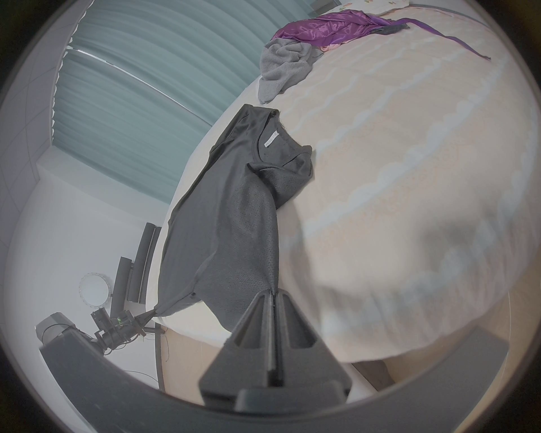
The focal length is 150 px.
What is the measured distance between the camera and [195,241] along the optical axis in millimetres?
278

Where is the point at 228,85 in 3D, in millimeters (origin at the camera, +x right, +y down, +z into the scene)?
(-415, -1283, 1105)

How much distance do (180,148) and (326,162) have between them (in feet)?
6.632

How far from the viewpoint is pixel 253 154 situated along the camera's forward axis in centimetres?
23.6

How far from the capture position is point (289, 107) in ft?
0.785

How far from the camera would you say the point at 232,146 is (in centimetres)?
34.8

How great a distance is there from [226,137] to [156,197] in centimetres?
260.1

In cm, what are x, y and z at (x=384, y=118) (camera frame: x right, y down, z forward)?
(11.3, -9.6, 10.4)

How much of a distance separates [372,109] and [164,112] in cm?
194.6

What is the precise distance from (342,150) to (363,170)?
0.120 ft

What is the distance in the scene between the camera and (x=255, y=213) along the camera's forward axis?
14.9cm

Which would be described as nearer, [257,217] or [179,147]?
[257,217]

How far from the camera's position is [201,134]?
1.466 meters

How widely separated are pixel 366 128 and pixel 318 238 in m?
0.121

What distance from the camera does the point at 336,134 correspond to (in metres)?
0.141

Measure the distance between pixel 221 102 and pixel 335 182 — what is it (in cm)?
168.6

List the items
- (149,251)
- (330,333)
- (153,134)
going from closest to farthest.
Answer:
(330,333)
(153,134)
(149,251)

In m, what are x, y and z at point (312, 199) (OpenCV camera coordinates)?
(0.040, -0.016, 0.135)

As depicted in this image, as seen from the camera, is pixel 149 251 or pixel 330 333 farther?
pixel 149 251

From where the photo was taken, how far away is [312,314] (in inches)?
3.68

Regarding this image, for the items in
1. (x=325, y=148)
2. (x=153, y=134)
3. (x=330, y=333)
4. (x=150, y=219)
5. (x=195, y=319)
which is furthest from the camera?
(x=150, y=219)

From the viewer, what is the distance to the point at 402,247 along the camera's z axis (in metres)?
0.071
